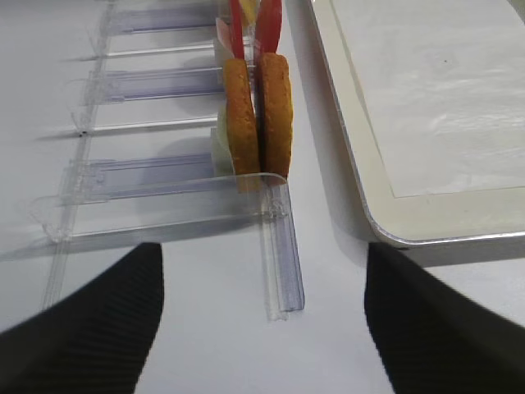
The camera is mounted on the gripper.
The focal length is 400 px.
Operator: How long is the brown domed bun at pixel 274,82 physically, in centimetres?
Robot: 8.2 cm
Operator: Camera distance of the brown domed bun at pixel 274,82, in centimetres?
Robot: 26.2 cm
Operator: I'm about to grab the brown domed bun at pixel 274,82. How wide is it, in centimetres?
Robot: 1.8 cm
